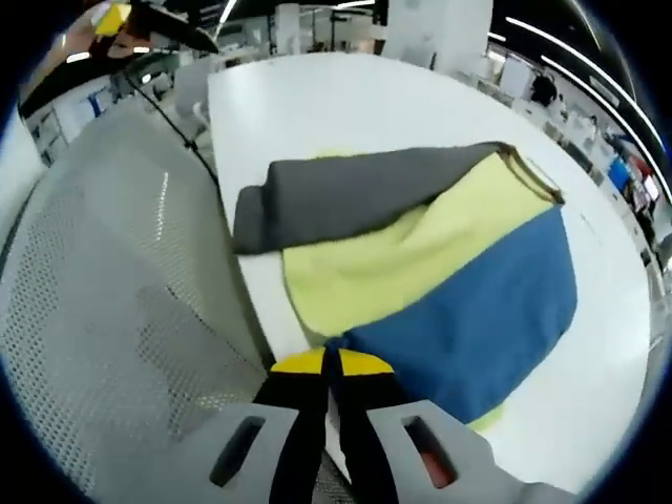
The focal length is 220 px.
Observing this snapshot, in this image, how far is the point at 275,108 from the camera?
0.37 metres

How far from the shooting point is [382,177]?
0.21m

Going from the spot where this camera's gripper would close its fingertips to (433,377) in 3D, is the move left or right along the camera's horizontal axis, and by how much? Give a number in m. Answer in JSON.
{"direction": "right", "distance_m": 0.042}

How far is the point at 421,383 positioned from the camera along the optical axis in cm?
9.7

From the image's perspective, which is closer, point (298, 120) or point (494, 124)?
point (298, 120)

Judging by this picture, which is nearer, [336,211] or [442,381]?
[442,381]

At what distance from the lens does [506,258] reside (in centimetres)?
14.6

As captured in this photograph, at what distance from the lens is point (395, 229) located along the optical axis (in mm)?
183

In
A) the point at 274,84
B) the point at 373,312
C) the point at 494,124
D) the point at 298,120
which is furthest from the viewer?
the point at 274,84

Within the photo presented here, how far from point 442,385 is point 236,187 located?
25.7cm

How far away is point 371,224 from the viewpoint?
18.4 cm

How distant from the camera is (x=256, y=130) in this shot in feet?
1.02

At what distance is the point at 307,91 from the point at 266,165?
1.131ft

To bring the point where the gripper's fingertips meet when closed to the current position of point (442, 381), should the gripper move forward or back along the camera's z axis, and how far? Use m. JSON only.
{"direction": "back", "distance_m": 0.034}

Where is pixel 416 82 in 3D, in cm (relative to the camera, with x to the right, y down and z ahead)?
(30.0, -60.6, 58.2)

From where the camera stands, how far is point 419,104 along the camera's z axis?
40.7 centimetres

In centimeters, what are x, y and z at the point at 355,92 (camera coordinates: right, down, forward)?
(5.6, -38.2, 43.3)

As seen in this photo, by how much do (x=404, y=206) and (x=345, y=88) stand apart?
461 millimetres

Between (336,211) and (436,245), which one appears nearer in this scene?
(436,245)

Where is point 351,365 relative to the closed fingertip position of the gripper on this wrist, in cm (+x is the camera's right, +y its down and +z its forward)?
(-0.3, -0.6, -3.9)

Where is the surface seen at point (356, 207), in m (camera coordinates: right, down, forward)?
(0.021, -0.039, 0.188)

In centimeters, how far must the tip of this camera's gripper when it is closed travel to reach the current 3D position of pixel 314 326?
2.6

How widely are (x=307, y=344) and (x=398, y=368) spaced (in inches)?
2.40

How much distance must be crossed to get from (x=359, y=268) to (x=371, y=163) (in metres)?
0.13

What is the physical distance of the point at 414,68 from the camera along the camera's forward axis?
0.84 m

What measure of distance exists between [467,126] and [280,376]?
0.53m

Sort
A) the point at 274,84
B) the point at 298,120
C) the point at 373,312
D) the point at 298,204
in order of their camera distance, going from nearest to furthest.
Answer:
the point at 373,312 < the point at 298,204 < the point at 298,120 < the point at 274,84
